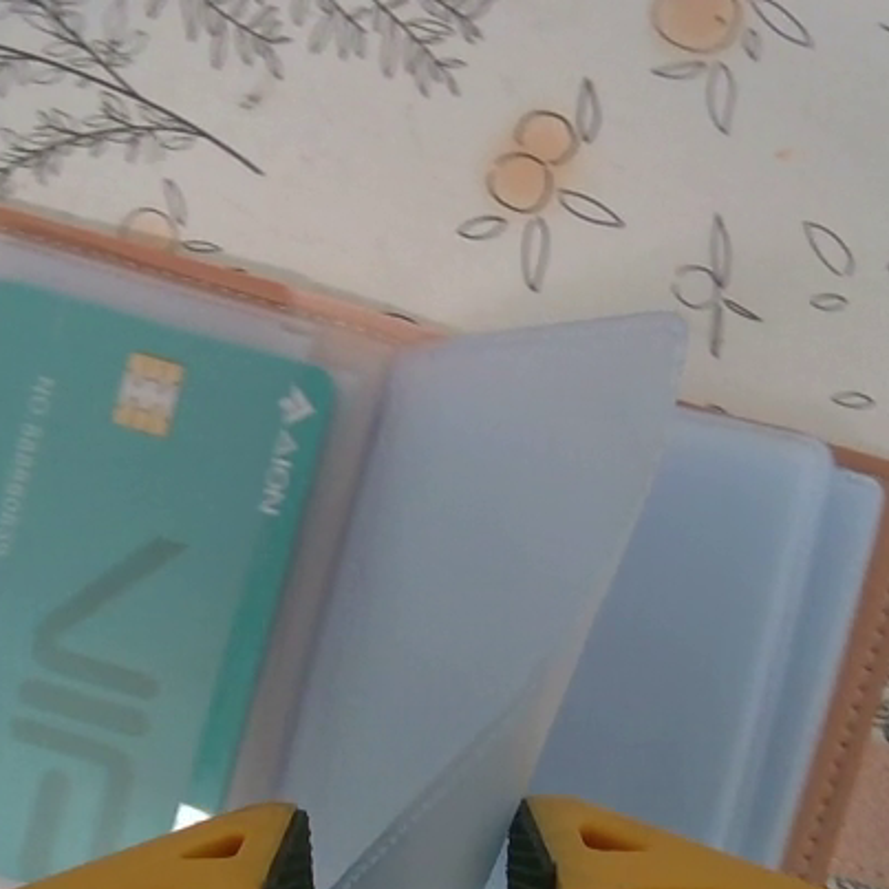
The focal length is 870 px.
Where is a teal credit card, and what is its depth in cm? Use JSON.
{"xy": [87, 583], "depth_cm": 12.8}
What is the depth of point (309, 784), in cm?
12.8
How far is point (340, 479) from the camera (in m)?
0.126
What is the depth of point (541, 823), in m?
0.083
